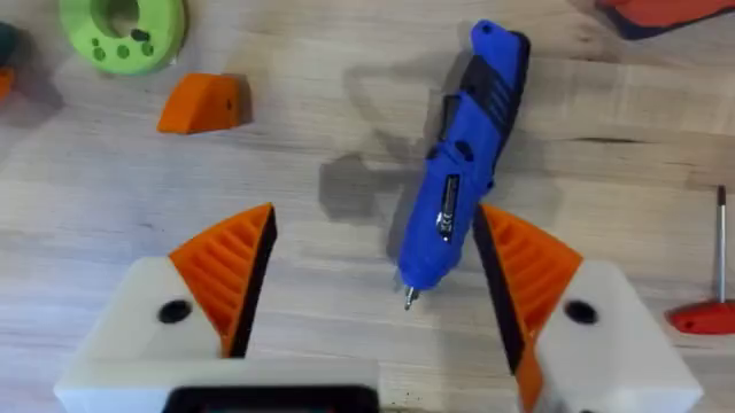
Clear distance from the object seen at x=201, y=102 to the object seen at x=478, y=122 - 5.7 in
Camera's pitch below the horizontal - 76 deg
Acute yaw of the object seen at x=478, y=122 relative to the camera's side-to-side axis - 74 deg
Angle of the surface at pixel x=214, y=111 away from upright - 2 deg
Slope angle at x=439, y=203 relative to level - 19 deg
